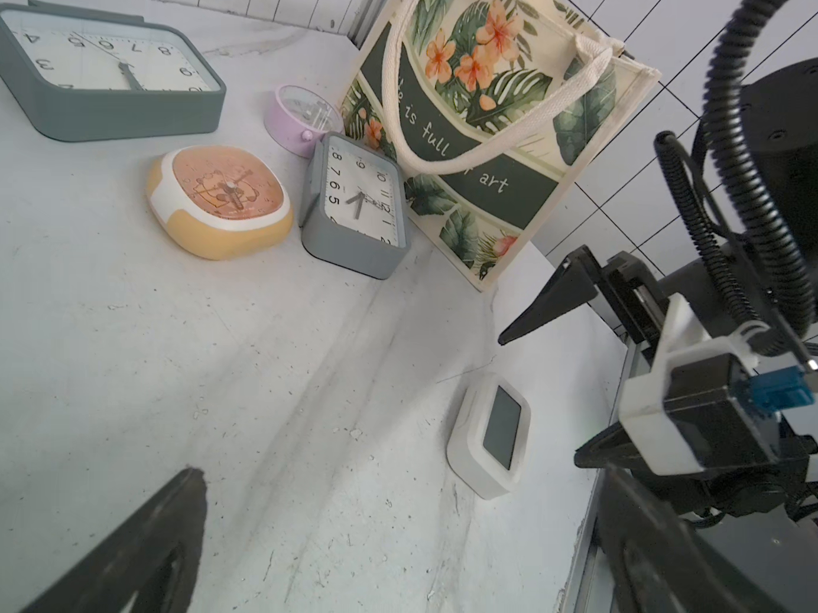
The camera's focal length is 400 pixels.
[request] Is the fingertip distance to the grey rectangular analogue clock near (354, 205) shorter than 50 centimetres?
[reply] Yes
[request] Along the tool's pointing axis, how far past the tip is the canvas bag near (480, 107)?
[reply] Approximately 13.8 inches.
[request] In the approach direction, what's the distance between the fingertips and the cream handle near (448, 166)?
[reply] 13.3 inches more.
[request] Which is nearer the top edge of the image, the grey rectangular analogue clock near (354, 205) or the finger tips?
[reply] The grey rectangular analogue clock near (354, 205) is closer to the top edge than the finger tips.
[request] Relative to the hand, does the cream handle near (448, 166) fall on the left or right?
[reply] Pretty sure it's right.
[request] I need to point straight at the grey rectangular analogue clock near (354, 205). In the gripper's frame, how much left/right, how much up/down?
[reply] Move 1.4 inches left and 1.6 inches down.
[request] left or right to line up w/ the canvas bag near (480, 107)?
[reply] My answer: right.
